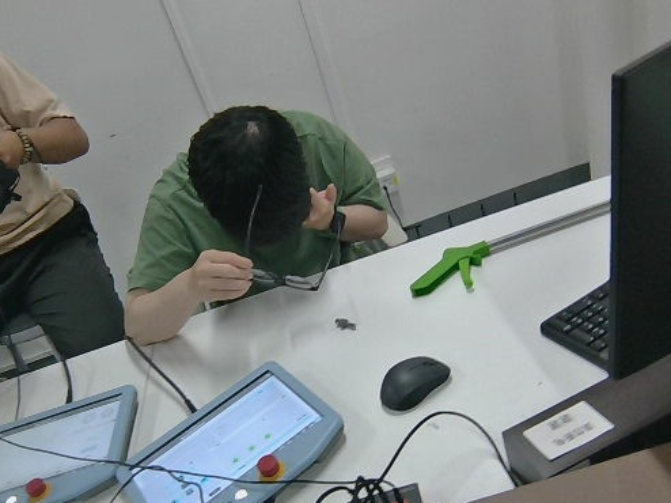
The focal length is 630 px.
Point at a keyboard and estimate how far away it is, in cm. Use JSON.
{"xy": [579, 326], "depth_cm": 86.9}
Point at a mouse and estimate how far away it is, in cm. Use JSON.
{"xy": [412, 379], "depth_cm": 87.8}
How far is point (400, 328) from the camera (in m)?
1.02
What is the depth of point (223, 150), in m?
0.98
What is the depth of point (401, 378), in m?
0.88
